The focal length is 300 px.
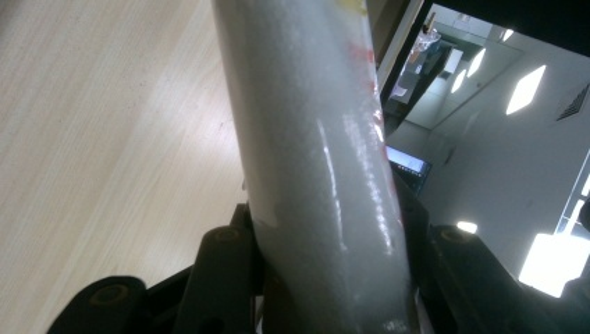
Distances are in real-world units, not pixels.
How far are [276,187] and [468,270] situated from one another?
0.044 meters

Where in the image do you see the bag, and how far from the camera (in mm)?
[313, 152], 65 mm

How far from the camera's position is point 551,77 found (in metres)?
3.371

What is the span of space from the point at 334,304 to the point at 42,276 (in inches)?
9.48

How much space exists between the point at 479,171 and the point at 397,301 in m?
4.277

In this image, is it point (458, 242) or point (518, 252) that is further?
point (518, 252)

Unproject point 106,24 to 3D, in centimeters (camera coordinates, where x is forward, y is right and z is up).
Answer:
(17.8, -11.1, 8.4)

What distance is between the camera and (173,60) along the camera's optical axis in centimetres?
24.5

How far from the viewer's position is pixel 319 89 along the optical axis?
66 millimetres

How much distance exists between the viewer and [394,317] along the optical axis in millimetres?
67

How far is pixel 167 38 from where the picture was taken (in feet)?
0.752

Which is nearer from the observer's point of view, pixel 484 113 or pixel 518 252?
pixel 518 252

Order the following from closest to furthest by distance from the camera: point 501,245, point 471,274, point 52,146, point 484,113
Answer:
point 471,274 < point 52,146 < point 501,245 < point 484,113

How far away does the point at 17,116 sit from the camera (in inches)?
6.04

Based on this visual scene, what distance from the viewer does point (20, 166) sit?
0.165 meters

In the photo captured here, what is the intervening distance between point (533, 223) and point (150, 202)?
12.056 feet

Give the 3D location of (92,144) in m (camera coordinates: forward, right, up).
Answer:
(0.204, -0.137, 0.016)

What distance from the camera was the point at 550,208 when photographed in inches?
112.79
